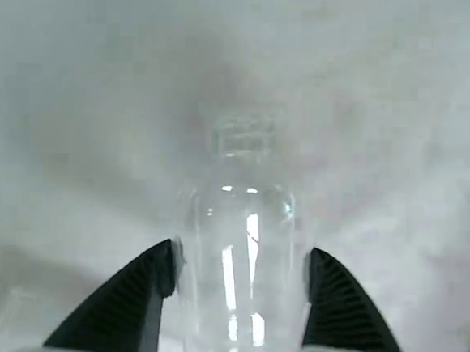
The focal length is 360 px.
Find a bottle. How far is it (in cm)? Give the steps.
Location: (232, 238)
Opposite edges: (184, 249), (300, 249)
Size in the image = 300 - 184 = 116 px
Real size ~ 4.3 cm
Distance = focal length * real size / size in the image = 360 * 4.3 / 116 = 13.3 cm
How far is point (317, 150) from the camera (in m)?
0.12
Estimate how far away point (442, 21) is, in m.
0.10
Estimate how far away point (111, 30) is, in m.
0.11
